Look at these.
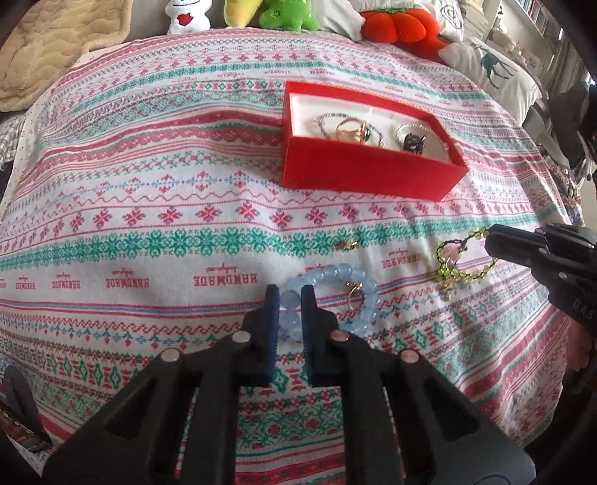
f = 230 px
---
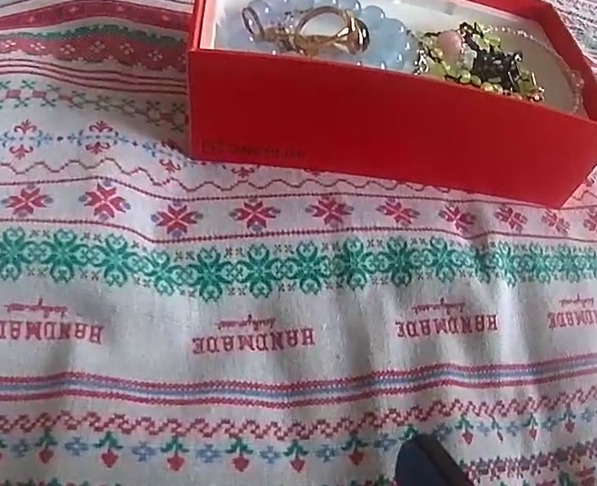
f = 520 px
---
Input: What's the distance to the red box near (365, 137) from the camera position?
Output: The red box near (365, 137) has a depth from the camera of 0.195 metres.
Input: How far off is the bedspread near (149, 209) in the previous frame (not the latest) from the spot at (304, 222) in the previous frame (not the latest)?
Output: In the real scene, the spot at (304, 222) in the previous frame (not the latest) and the bedspread near (149, 209) in the previous frame (not the latest) are separated by 0.118 metres, point to point.
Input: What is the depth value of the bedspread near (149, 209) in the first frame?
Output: The distance from the camera to the bedspread near (149, 209) in the first frame is 0.145 metres.
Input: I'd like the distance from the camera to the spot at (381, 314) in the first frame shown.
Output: The spot at (381, 314) in the first frame shown lies at roughly 0.149 metres from the camera.
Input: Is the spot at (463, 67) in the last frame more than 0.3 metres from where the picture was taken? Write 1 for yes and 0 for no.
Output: 0
